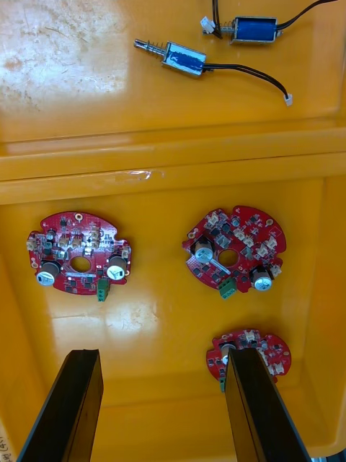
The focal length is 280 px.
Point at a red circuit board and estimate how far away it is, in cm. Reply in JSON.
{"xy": [245, 232], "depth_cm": 25.2}
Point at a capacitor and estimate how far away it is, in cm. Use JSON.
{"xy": [48, 273], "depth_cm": 24.4}
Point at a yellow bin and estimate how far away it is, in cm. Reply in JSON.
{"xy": [76, 108], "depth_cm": 22.2}
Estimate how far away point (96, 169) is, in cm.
17.6
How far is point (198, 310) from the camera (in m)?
0.293
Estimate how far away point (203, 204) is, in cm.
25.3
